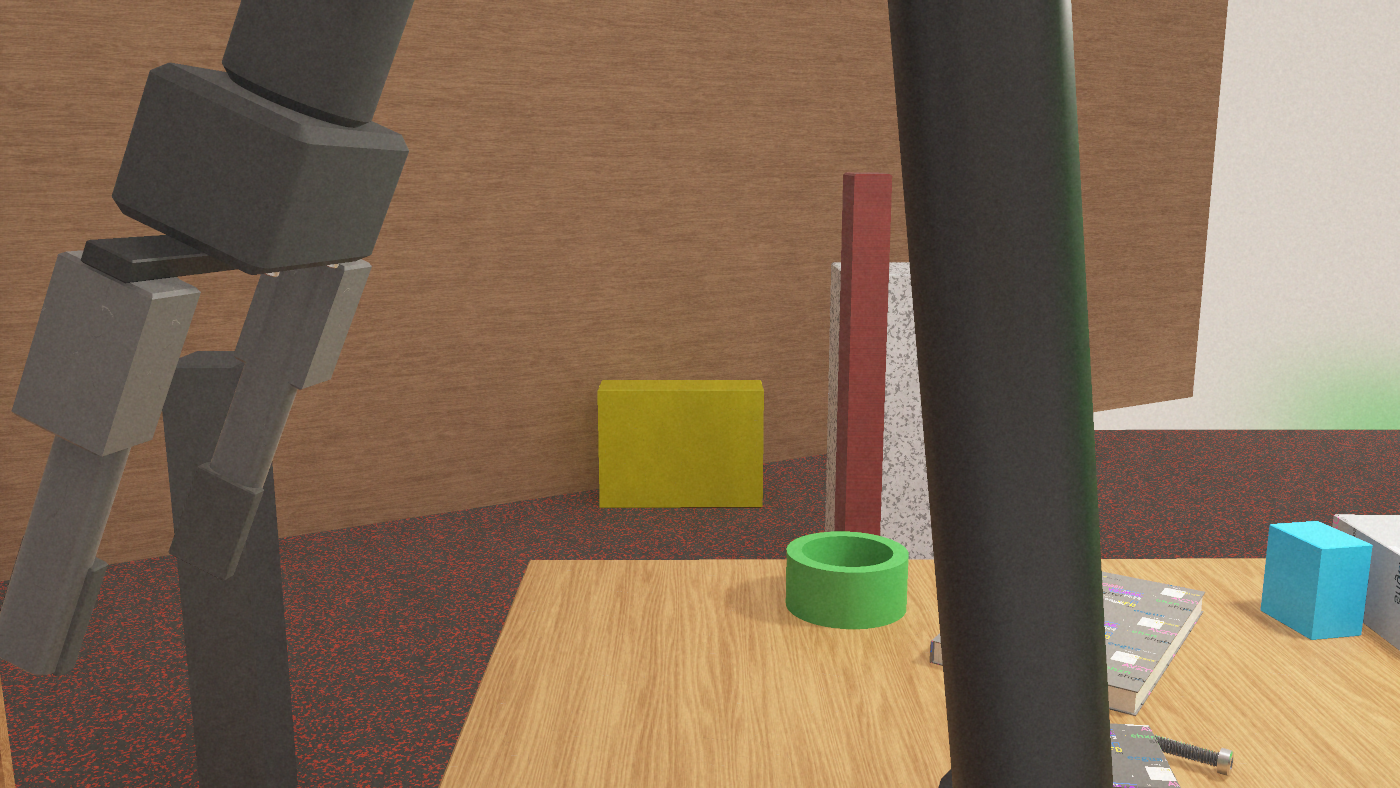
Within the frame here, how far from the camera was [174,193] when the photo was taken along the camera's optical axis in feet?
0.966

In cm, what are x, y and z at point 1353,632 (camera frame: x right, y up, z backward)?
(51.4, -18.8, -90.6)

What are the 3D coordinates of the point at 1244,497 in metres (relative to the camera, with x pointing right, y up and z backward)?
(2.045, -0.389, -4.325)

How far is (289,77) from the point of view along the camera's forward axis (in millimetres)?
299

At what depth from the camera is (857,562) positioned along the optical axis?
3.282ft

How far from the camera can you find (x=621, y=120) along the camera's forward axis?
4211mm

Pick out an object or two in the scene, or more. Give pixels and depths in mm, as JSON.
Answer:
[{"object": "box", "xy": [1316, 579], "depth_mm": 892}]

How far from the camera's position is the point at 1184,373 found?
602.9 cm

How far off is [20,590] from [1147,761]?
596mm

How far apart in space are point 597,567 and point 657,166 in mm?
3411

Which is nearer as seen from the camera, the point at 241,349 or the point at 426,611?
the point at 241,349

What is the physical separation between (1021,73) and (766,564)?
2.716 ft

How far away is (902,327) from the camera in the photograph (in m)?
3.125

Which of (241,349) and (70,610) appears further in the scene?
(241,349)

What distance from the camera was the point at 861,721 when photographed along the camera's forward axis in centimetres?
77.3

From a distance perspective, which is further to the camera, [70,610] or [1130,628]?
[1130,628]

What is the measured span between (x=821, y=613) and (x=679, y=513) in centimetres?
322.4

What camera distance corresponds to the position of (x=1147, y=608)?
0.917m
